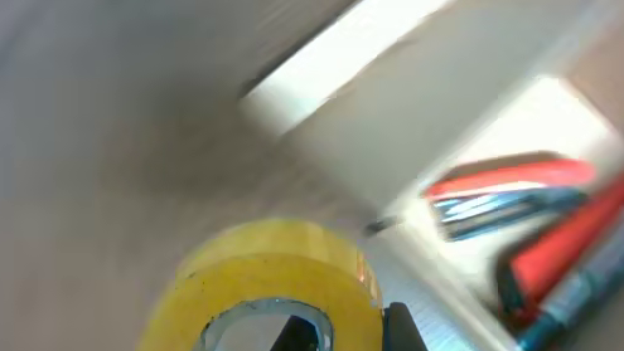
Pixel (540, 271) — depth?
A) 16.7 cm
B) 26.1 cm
B)
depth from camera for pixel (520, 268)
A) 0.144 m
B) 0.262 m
B)
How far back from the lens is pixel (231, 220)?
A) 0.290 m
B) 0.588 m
A)
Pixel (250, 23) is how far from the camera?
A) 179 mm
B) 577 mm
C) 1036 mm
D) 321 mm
D)
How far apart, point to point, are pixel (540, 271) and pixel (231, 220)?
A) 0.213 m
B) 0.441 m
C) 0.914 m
A)
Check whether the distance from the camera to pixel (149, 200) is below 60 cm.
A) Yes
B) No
A)
